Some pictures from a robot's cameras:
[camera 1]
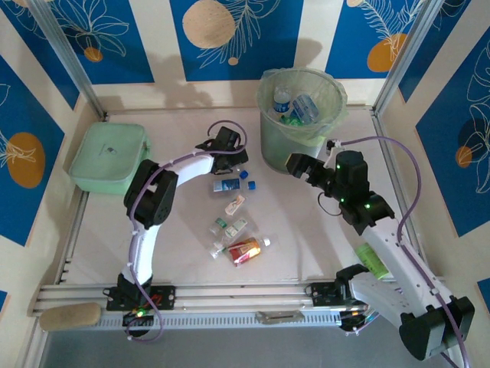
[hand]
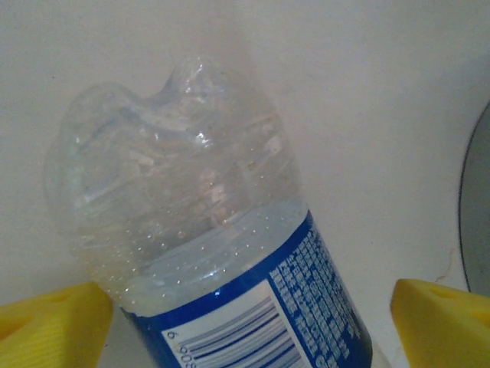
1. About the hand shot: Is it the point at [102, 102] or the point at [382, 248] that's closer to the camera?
the point at [102, 102]
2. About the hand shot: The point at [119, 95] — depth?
110 millimetres
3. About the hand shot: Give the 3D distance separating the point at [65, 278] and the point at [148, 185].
42 millimetres
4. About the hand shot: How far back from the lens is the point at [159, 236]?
98 millimetres
